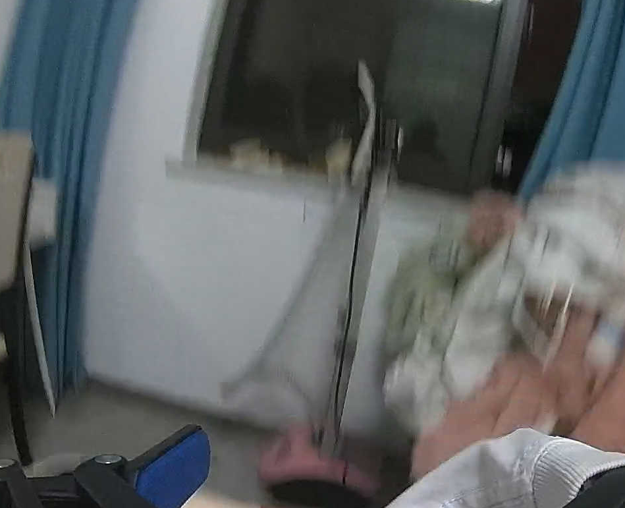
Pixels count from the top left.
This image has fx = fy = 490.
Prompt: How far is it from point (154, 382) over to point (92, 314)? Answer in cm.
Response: 31.9 cm.

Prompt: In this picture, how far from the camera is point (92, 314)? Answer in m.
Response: 1.566 m.

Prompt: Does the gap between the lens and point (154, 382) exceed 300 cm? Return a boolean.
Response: False

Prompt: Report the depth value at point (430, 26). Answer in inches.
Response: 53.1 in.

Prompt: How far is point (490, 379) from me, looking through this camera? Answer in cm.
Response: 85.7 cm.

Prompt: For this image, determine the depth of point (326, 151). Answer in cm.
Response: 146.1 cm.

